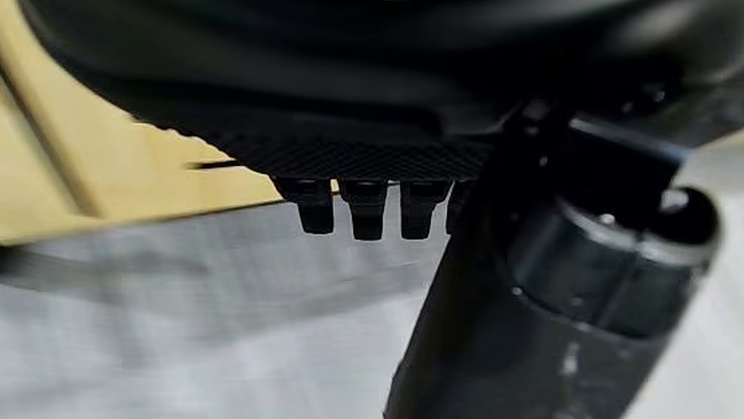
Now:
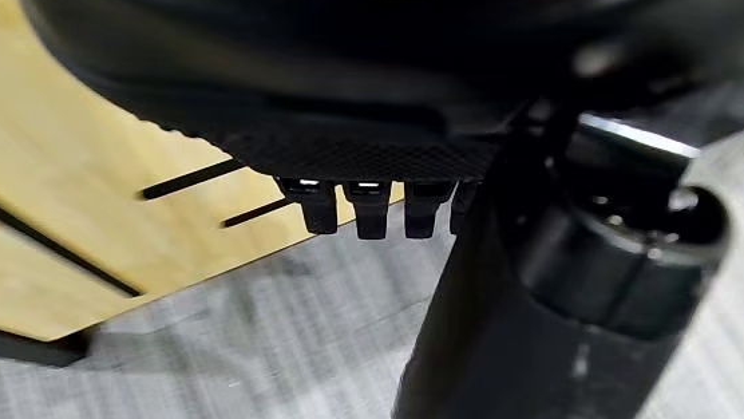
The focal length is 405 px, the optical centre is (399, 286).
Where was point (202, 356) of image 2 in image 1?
[138, 292]
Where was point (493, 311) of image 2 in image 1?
on the gripper
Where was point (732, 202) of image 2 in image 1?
hidden
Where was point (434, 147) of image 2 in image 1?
on the gripper
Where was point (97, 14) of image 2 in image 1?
on the gripper
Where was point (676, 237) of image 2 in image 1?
on the gripper
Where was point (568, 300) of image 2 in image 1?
on the gripper
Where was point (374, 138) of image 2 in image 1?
on the gripper
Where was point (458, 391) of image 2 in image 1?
on the gripper
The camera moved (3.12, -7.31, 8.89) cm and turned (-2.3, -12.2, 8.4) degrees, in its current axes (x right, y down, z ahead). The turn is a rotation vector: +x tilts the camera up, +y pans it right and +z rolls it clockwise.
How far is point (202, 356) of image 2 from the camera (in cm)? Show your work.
In image 1: (138, 292)
Lens distortion: small
Without the rotation = (138, 292) rotated by (2.3, 12.2, -8.4) degrees = (249, 304)
Shift in y = 304 − 356 = -52 px
Pixels from centre = 304 − 286 = 18 px
Depth = (focal length × move down − pixels from centre × move ahead) / shift = (405 × (-7.31) − 18 × 8.89) / (-52) = (-2960.55 − 160.02) / (-52) = -3120.57 / (-52) = 60.0 cm
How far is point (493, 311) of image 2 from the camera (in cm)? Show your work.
In image 1: it moves with the camera, so can't triangulate
Depth by eye ≈ 5.4 cm
